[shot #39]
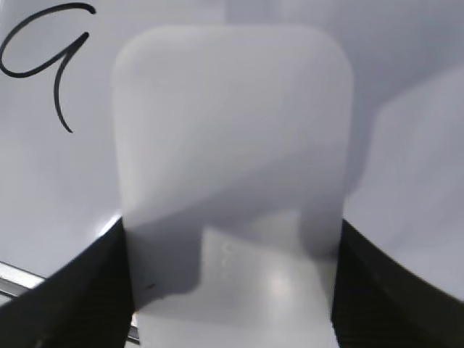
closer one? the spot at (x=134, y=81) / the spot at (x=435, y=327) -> the spot at (x=435, y=327)
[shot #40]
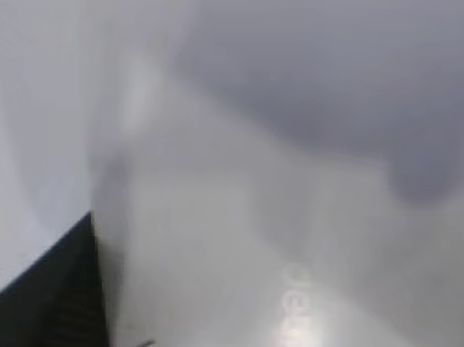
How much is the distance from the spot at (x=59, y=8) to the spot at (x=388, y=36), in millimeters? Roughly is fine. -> around 92 mm
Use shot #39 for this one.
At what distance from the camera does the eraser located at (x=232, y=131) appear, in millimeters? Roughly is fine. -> around 96 mm
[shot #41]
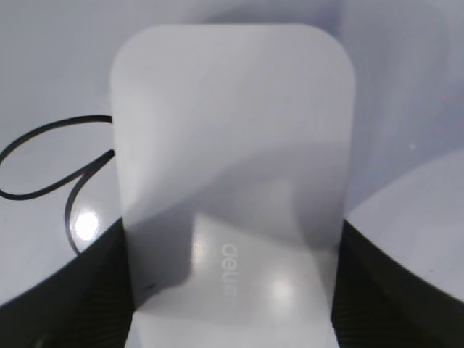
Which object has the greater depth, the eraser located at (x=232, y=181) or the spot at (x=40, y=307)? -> the eraser located at (x=232, y=181)
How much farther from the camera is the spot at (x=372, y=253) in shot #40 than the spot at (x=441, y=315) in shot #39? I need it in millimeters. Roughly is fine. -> 41 mm
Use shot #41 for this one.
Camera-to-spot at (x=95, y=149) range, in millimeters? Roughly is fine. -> around 125 mm
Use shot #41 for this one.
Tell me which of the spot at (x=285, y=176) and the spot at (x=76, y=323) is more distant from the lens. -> the spot at (x=285, y=176)
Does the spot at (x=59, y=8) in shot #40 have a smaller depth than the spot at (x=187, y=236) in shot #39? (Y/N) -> N
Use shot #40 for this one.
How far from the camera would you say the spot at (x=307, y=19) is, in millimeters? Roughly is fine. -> around 95 mm
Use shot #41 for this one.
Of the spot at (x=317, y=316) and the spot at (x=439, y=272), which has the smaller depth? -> the spot at (x=317, y=316)
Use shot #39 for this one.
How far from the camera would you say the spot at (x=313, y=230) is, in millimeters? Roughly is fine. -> around 104 mm
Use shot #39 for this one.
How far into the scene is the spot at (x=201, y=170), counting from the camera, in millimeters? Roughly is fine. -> around 98 mm
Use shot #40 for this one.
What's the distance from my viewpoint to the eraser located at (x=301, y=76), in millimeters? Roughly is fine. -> around 98 mm
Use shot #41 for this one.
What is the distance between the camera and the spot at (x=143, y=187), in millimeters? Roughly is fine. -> around 95 mm
